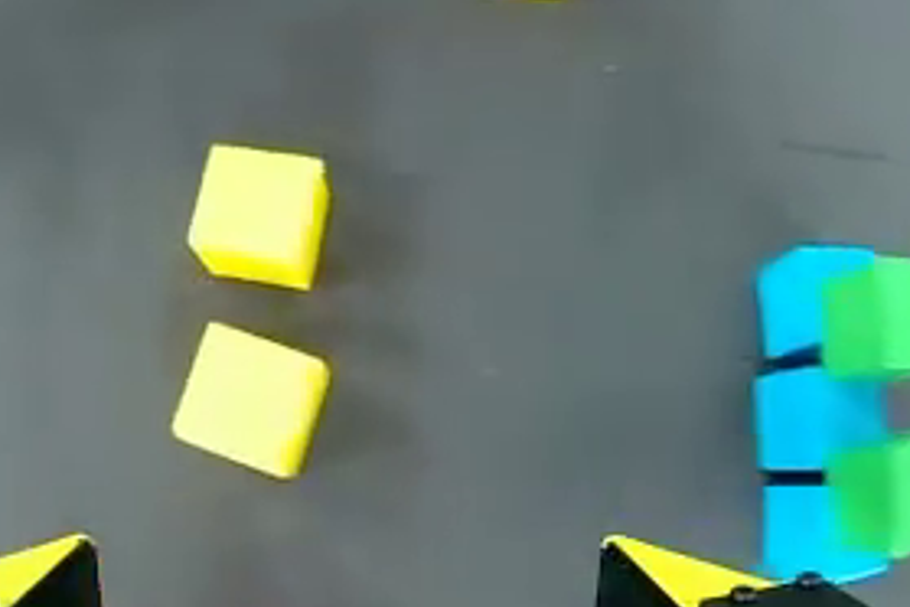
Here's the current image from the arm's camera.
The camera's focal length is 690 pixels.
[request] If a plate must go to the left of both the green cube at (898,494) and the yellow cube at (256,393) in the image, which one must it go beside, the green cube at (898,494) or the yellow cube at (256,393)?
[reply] The yellow cube.
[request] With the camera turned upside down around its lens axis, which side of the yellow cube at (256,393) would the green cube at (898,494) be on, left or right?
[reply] Left.
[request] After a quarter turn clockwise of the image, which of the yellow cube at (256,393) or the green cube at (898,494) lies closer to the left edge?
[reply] The green cube.
